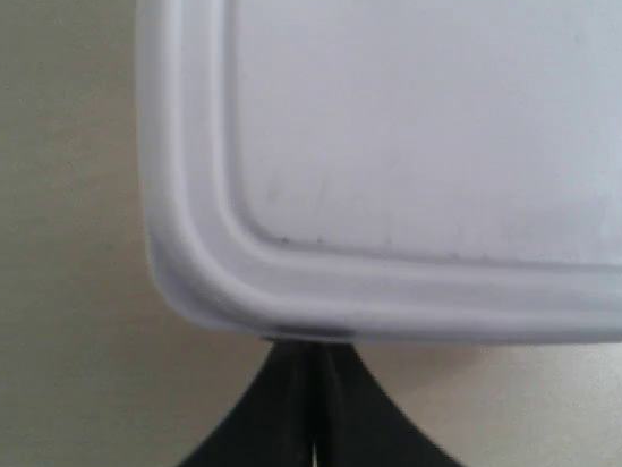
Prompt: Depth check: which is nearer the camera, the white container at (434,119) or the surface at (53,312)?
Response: surface at (53,312)

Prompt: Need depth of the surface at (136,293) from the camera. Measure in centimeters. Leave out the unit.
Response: 15.4

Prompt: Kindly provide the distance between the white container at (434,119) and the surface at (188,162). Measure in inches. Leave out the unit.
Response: 3.1

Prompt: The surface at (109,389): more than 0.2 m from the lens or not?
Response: No

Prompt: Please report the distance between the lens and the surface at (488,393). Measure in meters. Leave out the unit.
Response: 0.189

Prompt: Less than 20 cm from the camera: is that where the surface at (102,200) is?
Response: Yes

